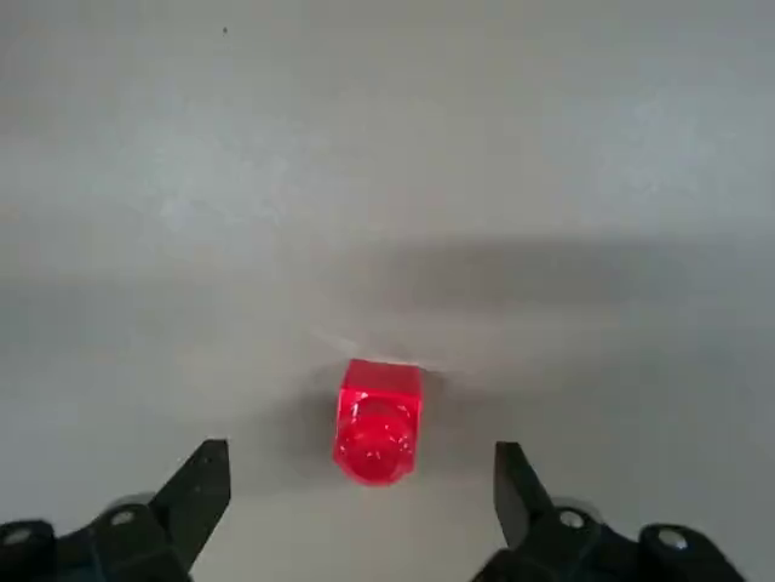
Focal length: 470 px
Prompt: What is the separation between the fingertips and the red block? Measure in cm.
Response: 1.2

